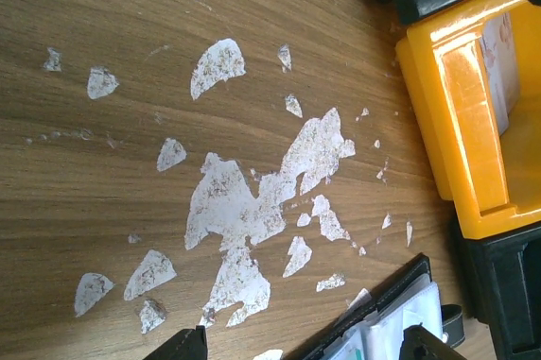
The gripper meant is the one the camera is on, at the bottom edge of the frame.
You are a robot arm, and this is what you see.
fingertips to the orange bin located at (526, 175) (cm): 18
